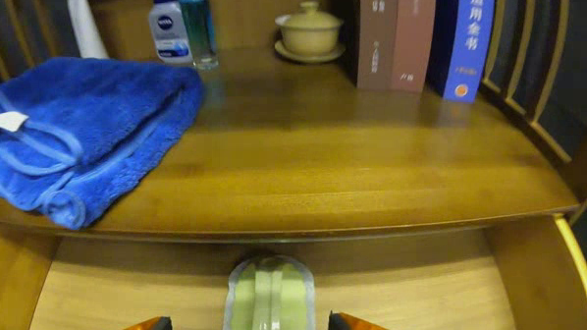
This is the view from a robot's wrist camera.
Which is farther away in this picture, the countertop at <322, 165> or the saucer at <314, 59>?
The saucer.
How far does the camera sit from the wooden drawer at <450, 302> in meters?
0.244 meters.
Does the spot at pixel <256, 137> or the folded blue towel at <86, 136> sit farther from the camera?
The spot at pixel <256, 137>.
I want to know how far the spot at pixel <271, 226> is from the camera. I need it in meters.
0.183 meters.
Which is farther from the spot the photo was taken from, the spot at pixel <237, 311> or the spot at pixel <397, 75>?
The spot at pixel <397, 75>.
